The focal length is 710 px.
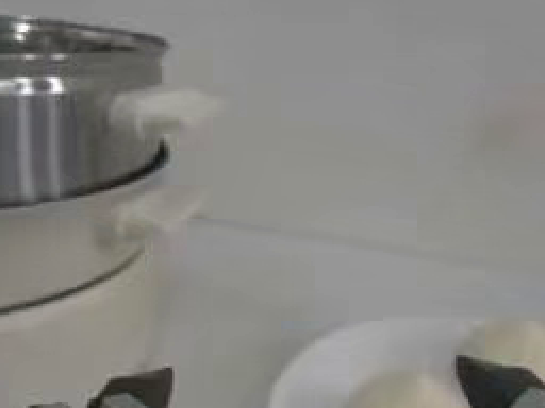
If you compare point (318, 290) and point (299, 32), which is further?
point (299, 32)

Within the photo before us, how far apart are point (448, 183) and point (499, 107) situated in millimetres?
92

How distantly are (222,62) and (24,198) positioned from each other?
428 mm

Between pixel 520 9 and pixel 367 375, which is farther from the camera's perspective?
pixel 520 9

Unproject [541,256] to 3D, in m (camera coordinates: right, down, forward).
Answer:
(0.280, 0.054, 0.724)

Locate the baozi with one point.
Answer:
(520, 351)

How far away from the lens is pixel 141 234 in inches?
15.74

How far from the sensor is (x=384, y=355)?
1.682 ft

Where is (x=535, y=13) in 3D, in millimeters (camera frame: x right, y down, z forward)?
(250, -181, 664)

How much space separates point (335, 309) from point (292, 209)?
0.186 meters

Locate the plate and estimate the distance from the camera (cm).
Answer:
(314,385), 46.6 cm

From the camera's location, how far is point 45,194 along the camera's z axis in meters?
0.365

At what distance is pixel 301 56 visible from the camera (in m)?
0.730

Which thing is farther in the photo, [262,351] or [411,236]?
[411,236]

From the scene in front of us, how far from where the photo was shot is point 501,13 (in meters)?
0.671

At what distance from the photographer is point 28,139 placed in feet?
1.156

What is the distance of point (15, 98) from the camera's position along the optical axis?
0.343m

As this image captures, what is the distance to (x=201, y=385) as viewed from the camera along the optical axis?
19.16 inches

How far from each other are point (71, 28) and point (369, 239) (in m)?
0.380
